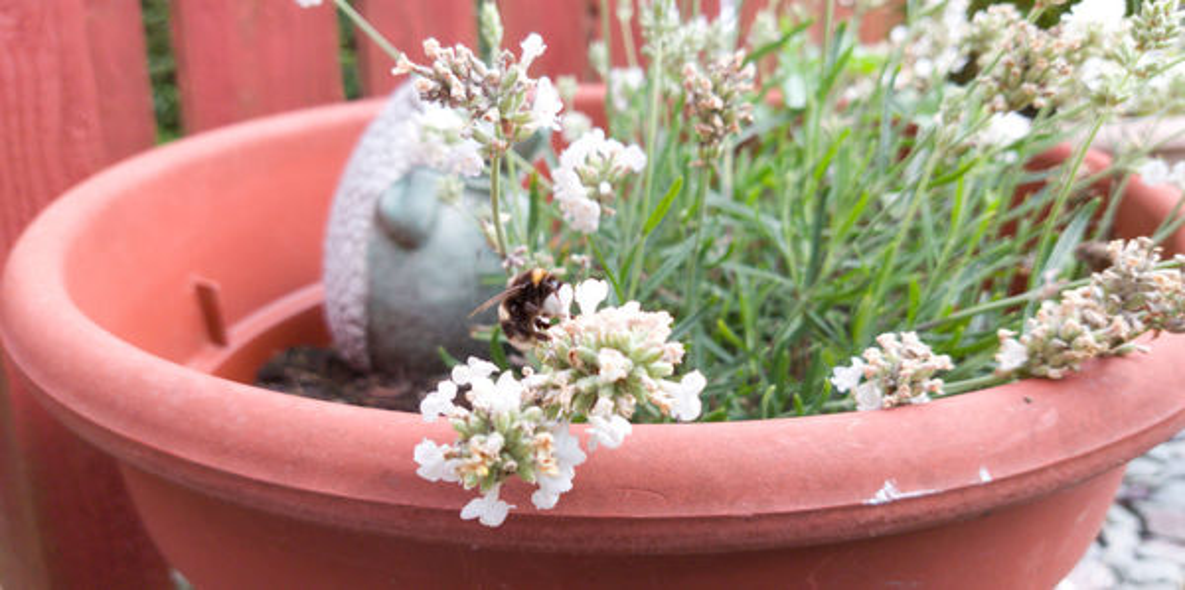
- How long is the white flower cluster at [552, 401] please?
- approx. 0.05 metres
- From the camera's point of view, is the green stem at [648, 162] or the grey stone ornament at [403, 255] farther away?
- the grey stone ornament
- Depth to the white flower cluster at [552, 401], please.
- approx. 0.27 metres
